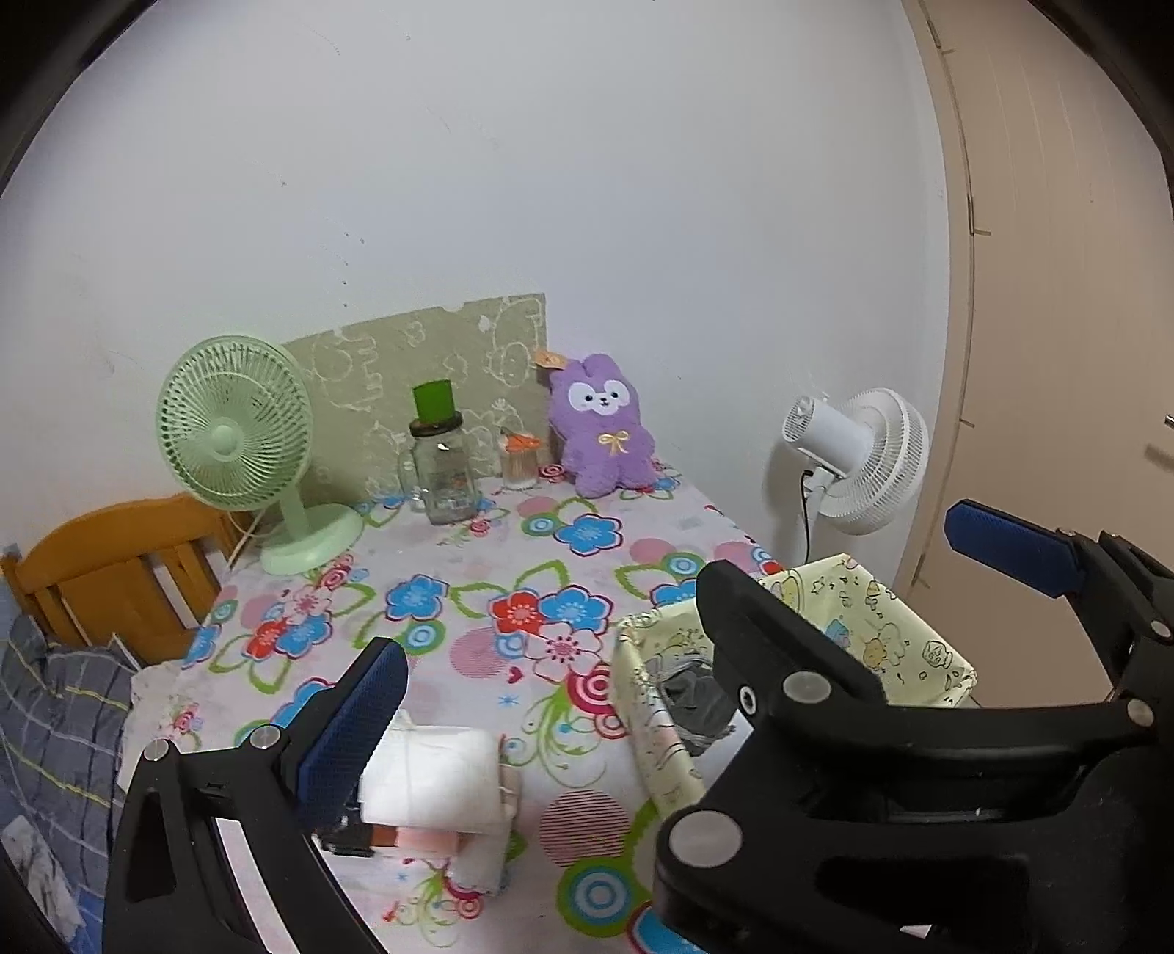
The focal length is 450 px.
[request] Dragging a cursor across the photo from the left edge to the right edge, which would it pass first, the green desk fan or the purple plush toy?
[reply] The green desk fan.
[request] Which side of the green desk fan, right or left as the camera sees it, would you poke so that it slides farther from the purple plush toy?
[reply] Right.
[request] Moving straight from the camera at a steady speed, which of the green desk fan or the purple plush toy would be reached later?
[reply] The purple plush toy.
